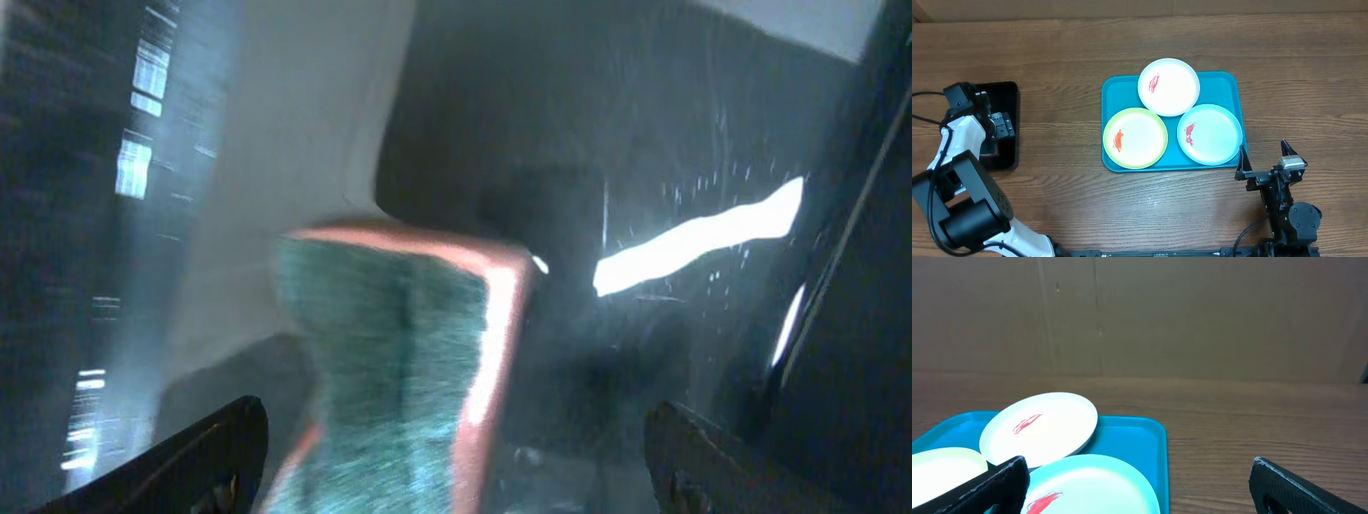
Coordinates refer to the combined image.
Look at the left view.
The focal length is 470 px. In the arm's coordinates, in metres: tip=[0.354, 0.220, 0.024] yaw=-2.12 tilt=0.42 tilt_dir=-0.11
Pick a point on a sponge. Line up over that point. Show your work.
Sponge: at (401, 356)
Going straight down, the gripper lands at: (453, 421)
Offset right in the picture: about -0.011 m
Offset up in the picture: about 0.013 m
Picture right, in the arm's axes = (cos(yaw), sin(yaw)) = (cos(-2.12), sin(-2.12)) = (-0.522, -0.853)
Picture up, in the arm's axes = (-sin(yaw), cos(yaw)) = (0.853, -0.522)
Move = offset right * picture right + offset up * picture up = -0.011 * (-0.522, -0.853) + 0.013 * (0.853, -0.522) = (0.017, 0.003) m
Goal = tip + move = (0.354, 0.220) + (0.017, 0.003) = (0.371, 0.223) m
Distance to move = sqrt(0.017^2 + 0.003^2) = 0.017 m
Already lined up (within 0.02 m)? 0.017 < 0.02, so yes
